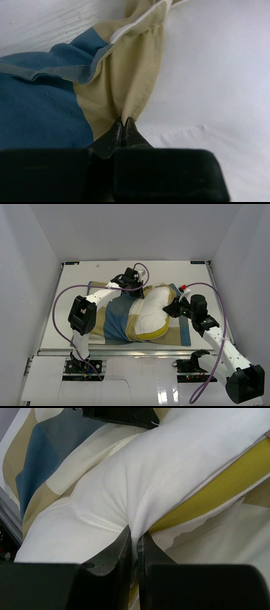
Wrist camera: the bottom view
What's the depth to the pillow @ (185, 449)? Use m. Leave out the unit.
0.133

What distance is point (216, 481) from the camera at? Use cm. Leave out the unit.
13.3

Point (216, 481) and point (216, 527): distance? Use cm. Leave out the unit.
13.2

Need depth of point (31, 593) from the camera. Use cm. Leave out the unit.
3.1

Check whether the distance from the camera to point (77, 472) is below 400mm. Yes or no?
yes

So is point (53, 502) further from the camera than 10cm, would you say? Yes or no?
yes

